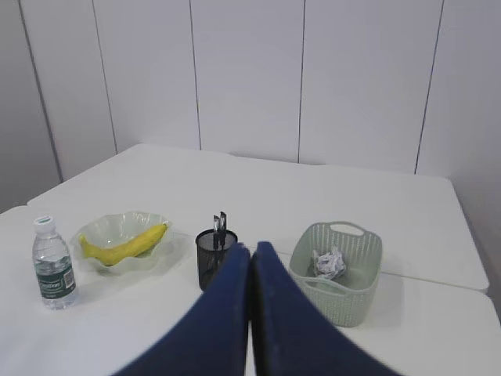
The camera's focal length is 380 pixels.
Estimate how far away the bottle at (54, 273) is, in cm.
72.0
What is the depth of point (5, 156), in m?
1.67
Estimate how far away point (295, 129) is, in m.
1.35
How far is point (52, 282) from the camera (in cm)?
69.8
